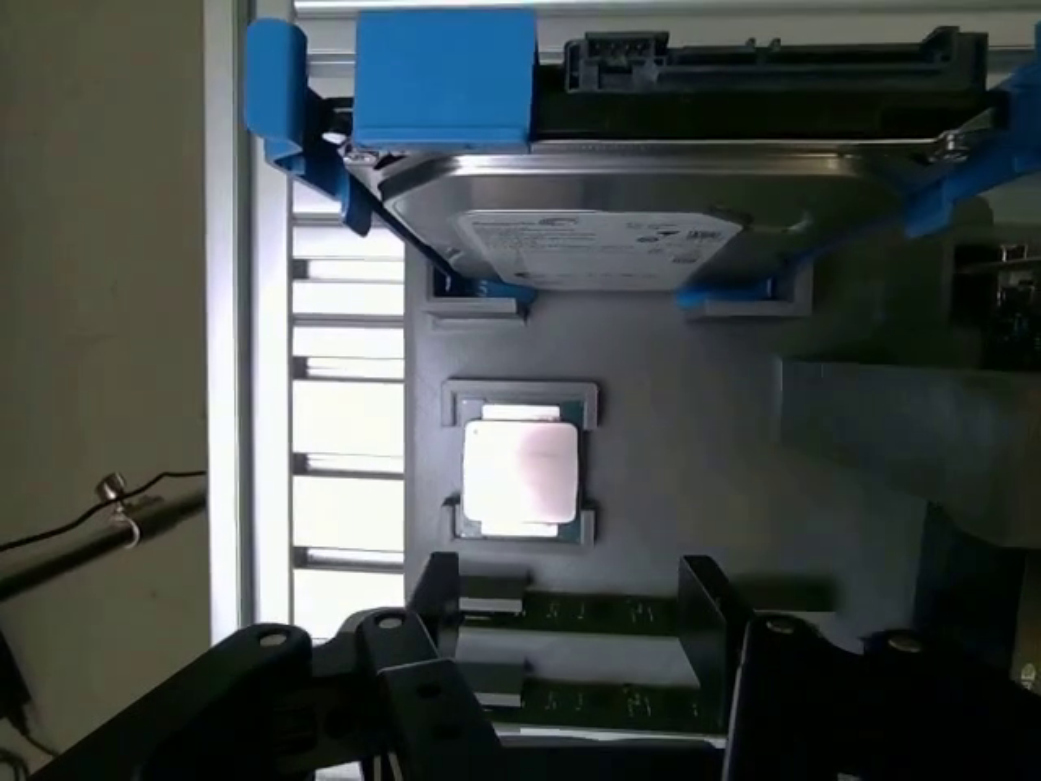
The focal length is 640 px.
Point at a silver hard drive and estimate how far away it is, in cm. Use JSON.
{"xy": [602, 228], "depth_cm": 13.7}
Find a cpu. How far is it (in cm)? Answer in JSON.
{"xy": [521, 477], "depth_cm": 23.6}
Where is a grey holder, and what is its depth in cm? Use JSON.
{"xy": [589, 401], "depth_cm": 23.6}
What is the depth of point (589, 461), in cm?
24.8
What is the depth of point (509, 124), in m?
0.089
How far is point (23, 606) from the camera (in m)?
1.225
